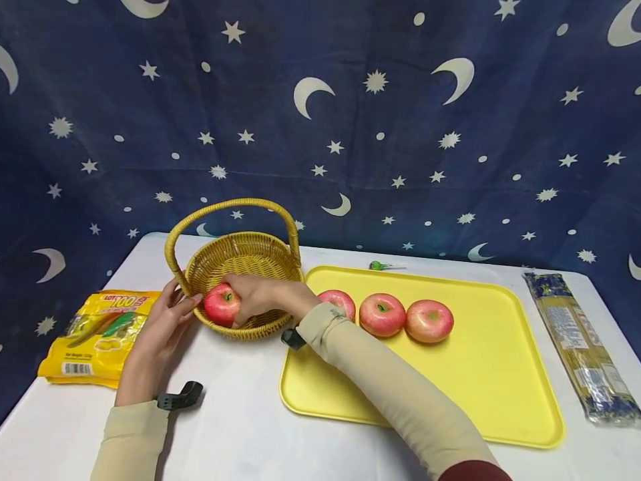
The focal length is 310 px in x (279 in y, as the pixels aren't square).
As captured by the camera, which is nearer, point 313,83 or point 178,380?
point 313,83

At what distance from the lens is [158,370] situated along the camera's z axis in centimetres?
46.4

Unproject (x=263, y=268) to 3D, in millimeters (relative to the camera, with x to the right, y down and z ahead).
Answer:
(-122, 66, 663)

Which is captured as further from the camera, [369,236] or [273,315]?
[369,236]

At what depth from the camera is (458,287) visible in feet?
2.069

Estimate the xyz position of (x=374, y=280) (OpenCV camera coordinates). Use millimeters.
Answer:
(107, 88, 617)

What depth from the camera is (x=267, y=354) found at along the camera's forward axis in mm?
531

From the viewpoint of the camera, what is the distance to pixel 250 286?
1.507 ft

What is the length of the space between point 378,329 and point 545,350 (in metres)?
0.304

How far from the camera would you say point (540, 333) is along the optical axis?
564 millimetres

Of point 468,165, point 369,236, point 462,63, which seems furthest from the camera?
point 369,236

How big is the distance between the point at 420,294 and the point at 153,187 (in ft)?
1.917

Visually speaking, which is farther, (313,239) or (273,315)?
(313,239)

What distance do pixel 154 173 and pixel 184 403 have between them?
454 millimetres

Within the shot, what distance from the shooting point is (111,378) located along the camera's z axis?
0.461 meters

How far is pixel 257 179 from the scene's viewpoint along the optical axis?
0.616 m

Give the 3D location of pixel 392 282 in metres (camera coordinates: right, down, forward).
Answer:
(0.143, 0.094, 0.617)

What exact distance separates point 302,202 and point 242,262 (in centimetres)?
19.5

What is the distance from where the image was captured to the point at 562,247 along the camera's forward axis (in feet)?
2.193

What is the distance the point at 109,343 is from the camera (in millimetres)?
480

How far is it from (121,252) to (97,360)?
11.02 inches

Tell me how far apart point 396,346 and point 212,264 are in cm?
40.0

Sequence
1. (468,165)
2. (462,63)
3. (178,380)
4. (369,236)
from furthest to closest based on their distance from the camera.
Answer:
(369,236) → (468,165) → (178,380) → (462,63)
